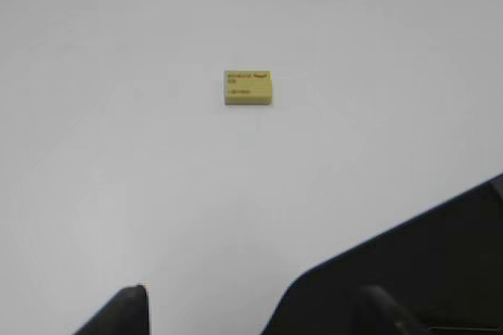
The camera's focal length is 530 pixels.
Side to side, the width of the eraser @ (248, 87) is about 3.2cm.
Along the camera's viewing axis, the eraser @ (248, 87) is 35.6cm out.
